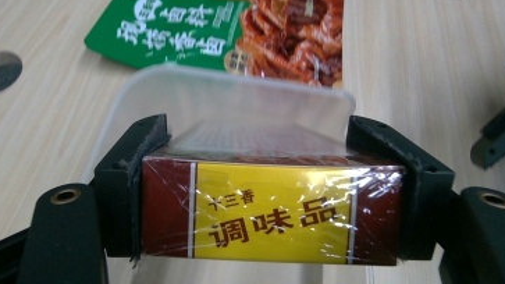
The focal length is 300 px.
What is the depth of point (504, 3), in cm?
33.7
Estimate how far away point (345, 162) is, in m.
0.076
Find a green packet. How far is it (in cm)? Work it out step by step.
Location: (235, 21)
Endpoints: (108, 5), (340, 29)
Apparent size = √((340 - 108)² + (29 - 5)²) = 233 px
True size ≈ 22.9 cm
Distance = focal length × true size / apparent size = 300 × 22.9 / 233 = 29.5 cm
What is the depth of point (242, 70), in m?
0.265
